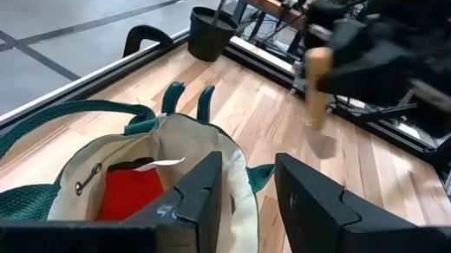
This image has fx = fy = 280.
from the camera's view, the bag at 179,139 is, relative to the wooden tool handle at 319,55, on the left.
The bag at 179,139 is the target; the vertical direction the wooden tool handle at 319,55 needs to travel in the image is down.
